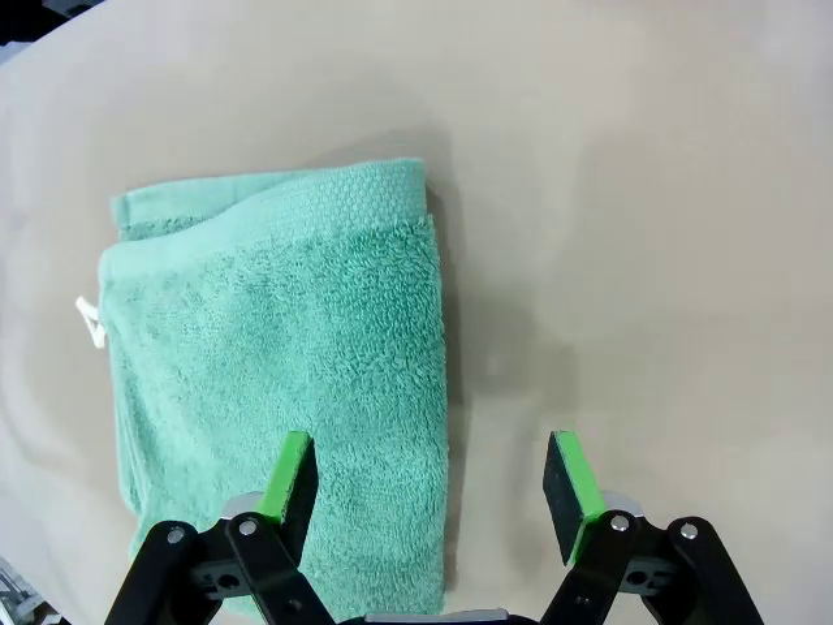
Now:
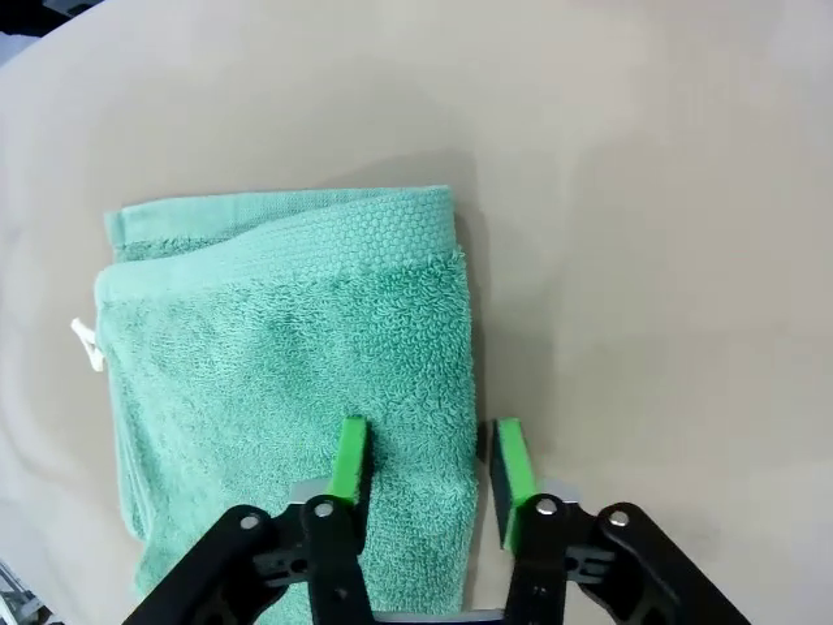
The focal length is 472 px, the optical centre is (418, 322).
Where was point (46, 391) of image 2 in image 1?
[48, 375]
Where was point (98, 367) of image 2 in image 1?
[100, 344]
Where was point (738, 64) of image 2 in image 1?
[695, 47]
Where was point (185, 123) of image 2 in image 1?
[187, 113]
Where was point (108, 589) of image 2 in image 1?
[106, 573]
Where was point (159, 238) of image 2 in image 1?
[162, 218]
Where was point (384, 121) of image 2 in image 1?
[369, 108]
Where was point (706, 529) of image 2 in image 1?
[681, 488]
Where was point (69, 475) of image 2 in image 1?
[69, 459]
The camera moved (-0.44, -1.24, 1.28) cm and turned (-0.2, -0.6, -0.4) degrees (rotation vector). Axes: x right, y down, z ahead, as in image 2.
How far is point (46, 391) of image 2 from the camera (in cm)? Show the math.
In image 1: (48, 375)
Lens distortion: too large to triangulate
Depth ≈ 25.1 cm
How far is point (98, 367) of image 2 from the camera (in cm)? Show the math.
In image 1: (100, 344)
Lens distortion: too large to triangulate
Depth ≈ 21.6 cm
